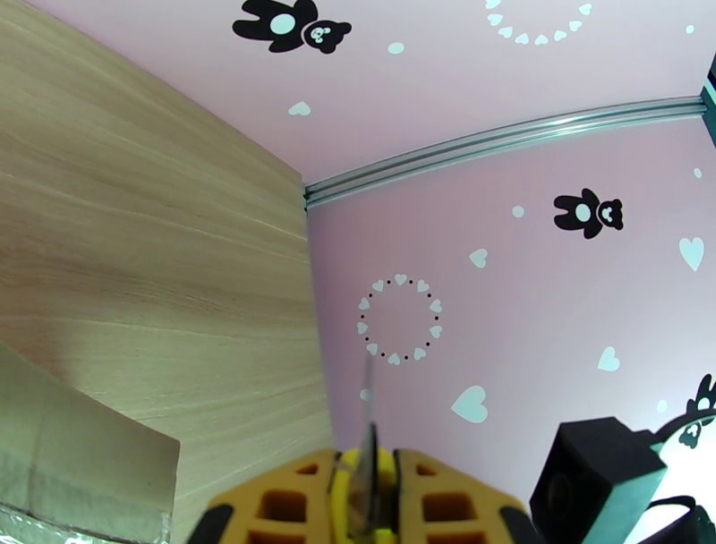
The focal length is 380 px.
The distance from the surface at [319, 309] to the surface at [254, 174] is 31 cm.
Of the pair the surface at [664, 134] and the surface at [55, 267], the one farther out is the surface at [664, 134].
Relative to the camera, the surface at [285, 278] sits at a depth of 61 cm.
